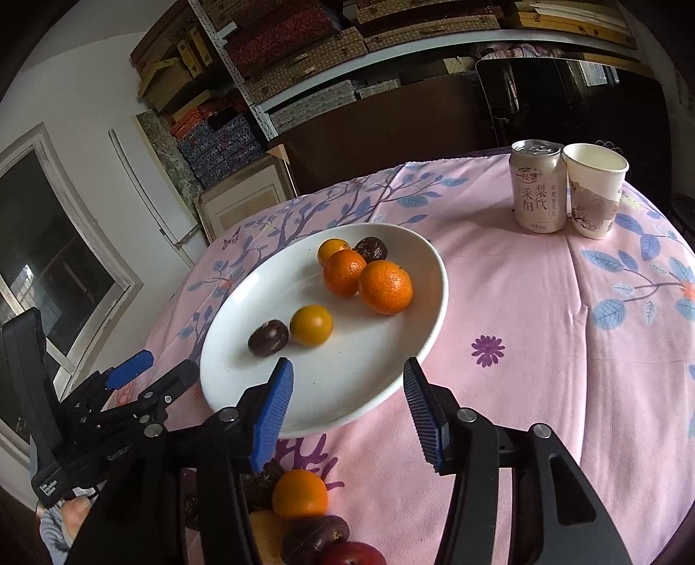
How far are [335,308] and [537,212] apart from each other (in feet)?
0.762

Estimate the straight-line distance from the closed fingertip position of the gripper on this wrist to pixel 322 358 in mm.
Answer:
103

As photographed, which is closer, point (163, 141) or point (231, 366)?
point (231, 366)

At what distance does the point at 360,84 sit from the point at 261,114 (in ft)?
1.504

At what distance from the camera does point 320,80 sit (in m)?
0.807

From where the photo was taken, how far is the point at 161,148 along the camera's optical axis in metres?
1.074

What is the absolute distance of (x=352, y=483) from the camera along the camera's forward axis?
0.148 m

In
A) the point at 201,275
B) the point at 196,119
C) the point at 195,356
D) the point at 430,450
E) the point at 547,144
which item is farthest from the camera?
the point at 196,119

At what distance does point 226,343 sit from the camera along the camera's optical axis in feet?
0.916

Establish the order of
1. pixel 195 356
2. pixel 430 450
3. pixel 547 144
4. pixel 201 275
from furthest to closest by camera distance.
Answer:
pixel 201 275 > pixel 195 356 > pixel 547 144 > pixel 430 450

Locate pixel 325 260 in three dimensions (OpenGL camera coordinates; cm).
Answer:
(-2.5, 3.9, -29.1)

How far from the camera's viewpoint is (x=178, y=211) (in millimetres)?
1244

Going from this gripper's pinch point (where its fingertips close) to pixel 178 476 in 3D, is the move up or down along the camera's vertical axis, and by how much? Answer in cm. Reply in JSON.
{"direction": "down", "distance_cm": 1.9}

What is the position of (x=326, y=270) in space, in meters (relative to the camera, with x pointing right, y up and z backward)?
(-0.022, 0.025, -0.258)

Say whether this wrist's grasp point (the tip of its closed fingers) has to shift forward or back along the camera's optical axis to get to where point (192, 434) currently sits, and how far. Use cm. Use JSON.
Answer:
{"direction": "back", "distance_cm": 6.1}

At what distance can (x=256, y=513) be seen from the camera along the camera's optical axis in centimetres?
12.6

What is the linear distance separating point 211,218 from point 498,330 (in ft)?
4.881

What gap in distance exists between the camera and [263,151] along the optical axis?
114.9cm

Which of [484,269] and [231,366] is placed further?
[231,366]

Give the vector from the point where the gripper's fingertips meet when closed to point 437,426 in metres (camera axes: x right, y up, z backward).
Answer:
(0.025, -0.003, 0.058)

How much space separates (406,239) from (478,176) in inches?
8.14

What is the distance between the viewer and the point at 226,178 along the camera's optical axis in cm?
115.2

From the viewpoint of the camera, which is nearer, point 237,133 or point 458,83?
point 458,83

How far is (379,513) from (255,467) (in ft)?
0.388

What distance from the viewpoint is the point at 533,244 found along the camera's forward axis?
22.2cm

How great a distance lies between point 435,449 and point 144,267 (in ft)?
4.857

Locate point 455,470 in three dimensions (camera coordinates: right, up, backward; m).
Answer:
(0.031, -0.051, -0.063)
